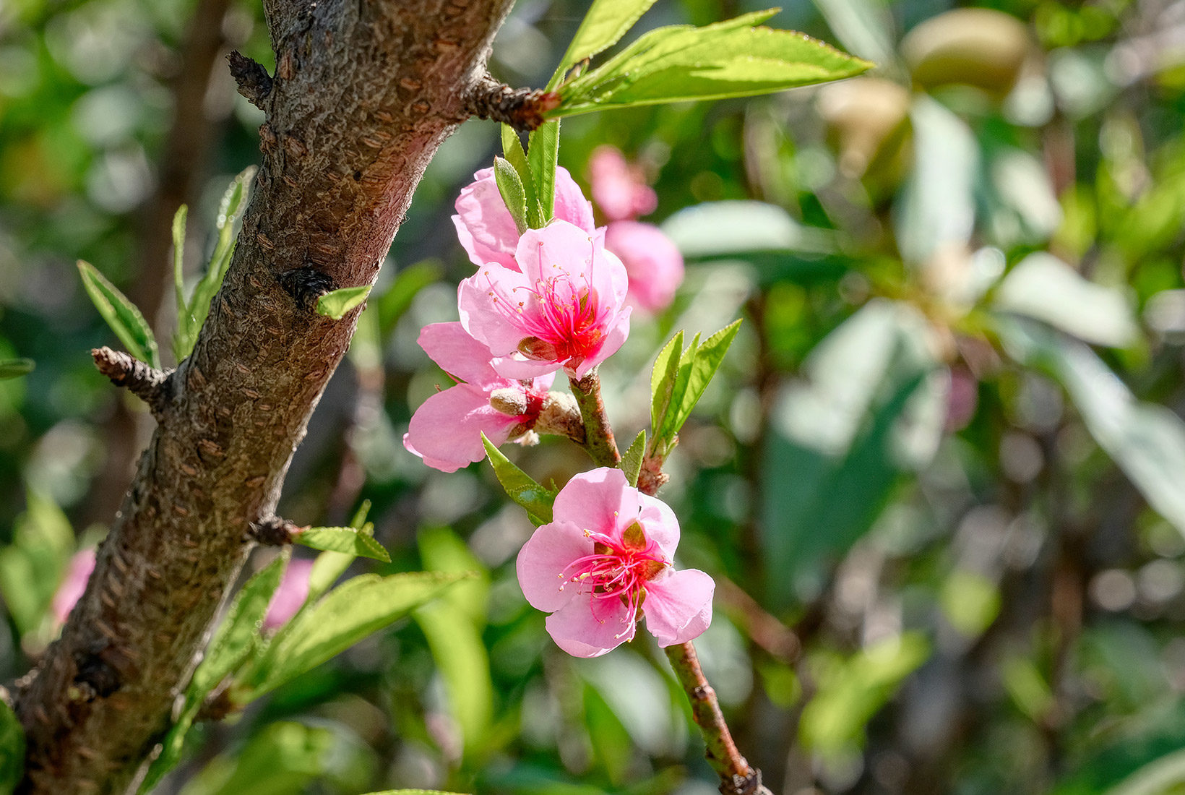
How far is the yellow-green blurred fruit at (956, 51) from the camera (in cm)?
173.8
